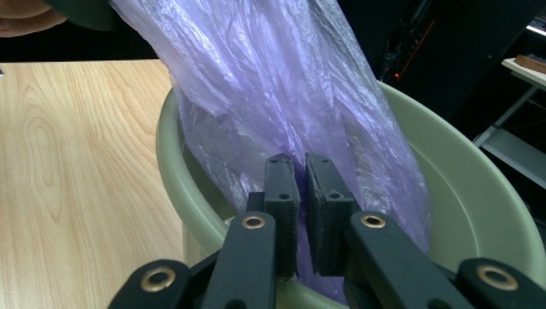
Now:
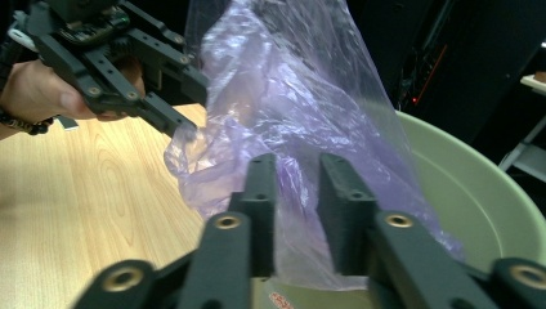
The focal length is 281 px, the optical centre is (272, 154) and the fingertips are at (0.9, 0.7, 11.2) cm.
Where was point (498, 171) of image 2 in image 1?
[483, 157]
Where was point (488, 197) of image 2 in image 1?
[467, 186]
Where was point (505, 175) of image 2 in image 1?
[490, 163]
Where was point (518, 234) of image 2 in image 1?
[497, 233]
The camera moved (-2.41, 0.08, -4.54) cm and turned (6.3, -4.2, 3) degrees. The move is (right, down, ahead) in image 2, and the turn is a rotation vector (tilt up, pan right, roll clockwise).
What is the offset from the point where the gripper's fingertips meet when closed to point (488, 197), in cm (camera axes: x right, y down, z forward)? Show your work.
Same point in image 1: (467, 186)
Lens distortion: small
Corrected for the turn = (467, 186) rotated by (-6.3, 4.2, -3) degrees = (505, 209)
Shift in x = 505 − 488 = 17 px
Pixels from centre = 505 − 272 = 233 px
Depth = (focal length × move right − pixels from centre × move ahead) / shift = (281 × (-2.41) − 233 × (-4.54)) / 17 = (-677.21 − (-1057.82)) / 17 = 380.61 / 17 = 22.4 cm
Right of the camera ≈ 17.4 cm
Down from the camera ≈ 3.5 cm
From the fingertips = (right, down, depth) − fingertips = (17.4, 3.5, 22.4) − (0.9, 0.7, 11.2) = (16.5, 2.8, 11.2) cm
If I closed now, would that point be between the fingertips? no
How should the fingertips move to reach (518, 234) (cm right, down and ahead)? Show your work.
Same point in image 1: (497, 233)
Lens distortion: small
Corrected for the turn = (497, 233) rotated by (-6.3, 4.2, -3) degrees = (548, 260)
Shift in x = 548 − 518 = 30 px
Pixels from centre = 548 − 272 = 276 px
Depth = (focal length × move right − pixels from centre × move ahead) / shift = (281 × (-2.41) − 276 × (-4.54)) / 30 = (-677.21 − (-1253.04)) / 30 = 575.83 / 30 = 19.2 cm
Right of the camera ≈ 17.0 cm
Down from the camera ≈ 5.5 cm
From the fingertips = (right, down, depth) − fingertips = (17.0, 5.5, 19.2) − (0.9, 0.7, 11.2) = (16.1, 4.8, 8.0) cm
If I closed now, would that point be between the fingertips? no
